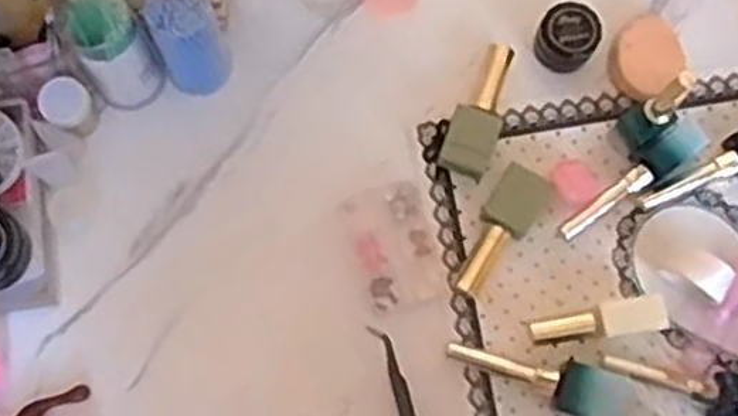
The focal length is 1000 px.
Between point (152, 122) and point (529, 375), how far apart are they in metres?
0.292

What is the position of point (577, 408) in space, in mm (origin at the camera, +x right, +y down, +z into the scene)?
(125, 120, 613)

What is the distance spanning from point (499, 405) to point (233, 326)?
17.3 cm

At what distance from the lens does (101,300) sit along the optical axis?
2.066 ft

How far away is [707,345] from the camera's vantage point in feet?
2.074

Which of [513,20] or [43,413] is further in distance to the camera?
[513,20]

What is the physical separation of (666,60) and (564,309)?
0.176 m

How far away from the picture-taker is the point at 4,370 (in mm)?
616

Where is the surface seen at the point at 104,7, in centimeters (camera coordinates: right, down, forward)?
(-15.5, -11.7, 57.4)

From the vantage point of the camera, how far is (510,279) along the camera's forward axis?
2.101 feet

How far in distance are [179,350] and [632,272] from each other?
11.47 inches

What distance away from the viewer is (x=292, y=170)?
2.147 feet

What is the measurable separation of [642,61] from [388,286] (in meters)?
0.222

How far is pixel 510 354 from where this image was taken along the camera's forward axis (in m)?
0.631

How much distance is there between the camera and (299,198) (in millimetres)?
650

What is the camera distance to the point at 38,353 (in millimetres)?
620

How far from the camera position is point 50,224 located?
0.630 metres

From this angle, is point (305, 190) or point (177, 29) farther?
point (305, 190)

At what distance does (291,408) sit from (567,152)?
9.57 inches

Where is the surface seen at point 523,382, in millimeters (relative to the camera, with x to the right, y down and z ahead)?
(94, 106, 620)
